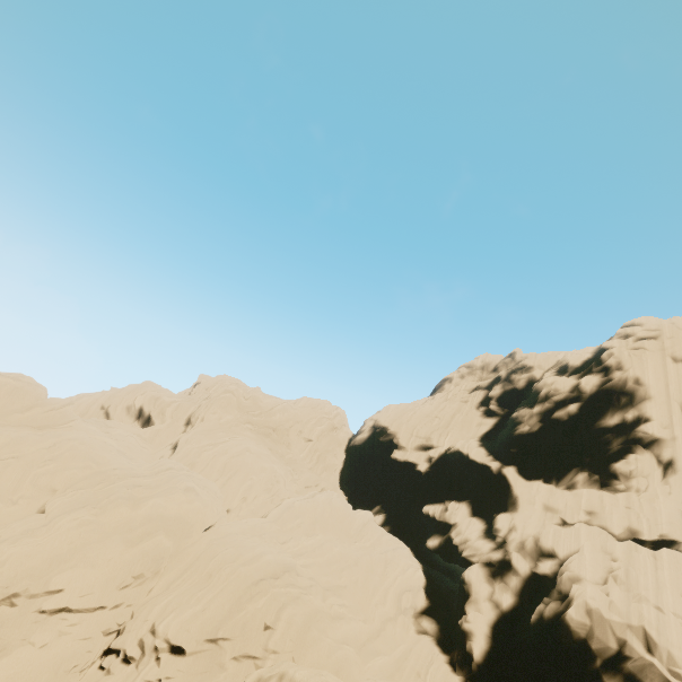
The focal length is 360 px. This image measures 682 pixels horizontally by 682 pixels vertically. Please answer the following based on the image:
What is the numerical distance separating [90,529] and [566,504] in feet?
105

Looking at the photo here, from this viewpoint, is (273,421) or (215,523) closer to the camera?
(215,523)

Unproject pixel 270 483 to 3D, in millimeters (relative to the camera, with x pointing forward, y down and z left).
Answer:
(37350, 14759, 7279)

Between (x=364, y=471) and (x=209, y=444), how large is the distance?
20.6m

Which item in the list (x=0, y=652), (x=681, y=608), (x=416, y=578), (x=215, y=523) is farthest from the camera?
(x=416, y=578)

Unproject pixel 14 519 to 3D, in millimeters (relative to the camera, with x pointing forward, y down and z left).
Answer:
(21487, 10683, 19438)

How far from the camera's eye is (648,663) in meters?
19.5

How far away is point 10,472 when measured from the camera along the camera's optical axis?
22.8m

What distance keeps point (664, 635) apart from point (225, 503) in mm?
30477

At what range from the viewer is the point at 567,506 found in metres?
27.3

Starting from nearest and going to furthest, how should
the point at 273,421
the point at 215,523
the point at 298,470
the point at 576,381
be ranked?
1. the point at 215,523
2. the point at 576,381
3. the point at 298,470
4. the point at 273,421

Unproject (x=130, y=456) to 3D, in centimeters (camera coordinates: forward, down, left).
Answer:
(3274, 1055, 1909)

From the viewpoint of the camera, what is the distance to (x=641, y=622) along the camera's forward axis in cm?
2013

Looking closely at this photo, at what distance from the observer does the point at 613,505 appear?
2629 centimetres

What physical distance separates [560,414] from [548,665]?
1743cm

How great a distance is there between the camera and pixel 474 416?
4432 centimetres

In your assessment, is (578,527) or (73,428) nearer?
(578,527)

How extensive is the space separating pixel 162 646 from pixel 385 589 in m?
16.4

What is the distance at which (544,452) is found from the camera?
32.1m

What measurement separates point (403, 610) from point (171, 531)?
18.7 meters

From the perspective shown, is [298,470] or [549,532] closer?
[549,532]

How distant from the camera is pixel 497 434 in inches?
1544

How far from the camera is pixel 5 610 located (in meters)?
17.7
